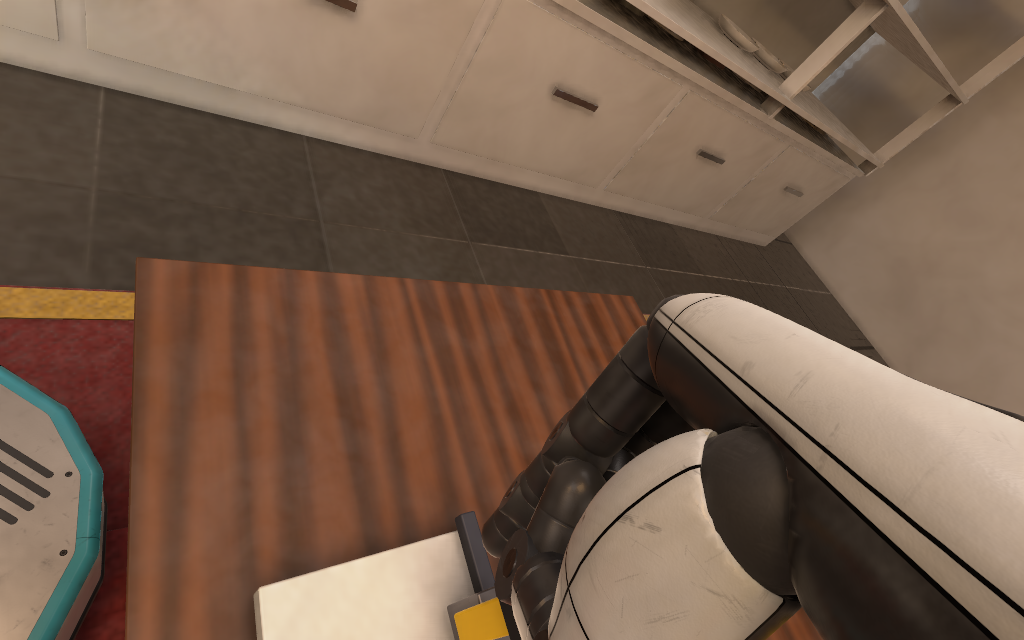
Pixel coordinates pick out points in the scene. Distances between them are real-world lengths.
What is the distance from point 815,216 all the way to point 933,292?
1.146 m

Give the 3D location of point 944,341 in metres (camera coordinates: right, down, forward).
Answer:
(3.420, 0.170, 3.822)

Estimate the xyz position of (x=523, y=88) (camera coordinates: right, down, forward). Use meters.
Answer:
(0.048, -0.965, 2.015)

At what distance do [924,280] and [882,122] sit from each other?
141.3 centimetres

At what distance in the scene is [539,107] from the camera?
83.66 inches

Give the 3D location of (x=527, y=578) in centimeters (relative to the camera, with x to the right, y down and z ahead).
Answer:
(0.5, 8.1, 15.1)

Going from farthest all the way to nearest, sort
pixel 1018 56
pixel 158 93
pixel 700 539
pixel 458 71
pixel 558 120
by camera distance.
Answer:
pixel 1018 56, pixel 558 120, pixel 458 71, pixel 158 93, pixel 700 539

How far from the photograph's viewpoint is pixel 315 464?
411 millimetres

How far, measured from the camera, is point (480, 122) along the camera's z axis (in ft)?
6.844

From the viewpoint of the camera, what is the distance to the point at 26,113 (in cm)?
132.1

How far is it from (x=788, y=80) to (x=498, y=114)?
1.688 meters

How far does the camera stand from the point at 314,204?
5.545 feet

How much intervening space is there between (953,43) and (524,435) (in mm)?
5298

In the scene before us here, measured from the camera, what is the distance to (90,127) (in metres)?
1.400

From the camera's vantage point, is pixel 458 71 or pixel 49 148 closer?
pixel 49 148

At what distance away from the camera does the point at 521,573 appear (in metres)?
0.155

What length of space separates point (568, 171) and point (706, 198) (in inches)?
47.41

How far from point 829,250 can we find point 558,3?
3.915 meters

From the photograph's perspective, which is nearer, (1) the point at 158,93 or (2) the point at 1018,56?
(1) the point at 158,93

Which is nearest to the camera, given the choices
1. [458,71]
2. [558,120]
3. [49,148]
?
[49,148]

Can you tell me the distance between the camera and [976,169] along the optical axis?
3.696 meters

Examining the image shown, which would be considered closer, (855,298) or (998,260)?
(998,260)

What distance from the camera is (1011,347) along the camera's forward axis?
3.529 metres
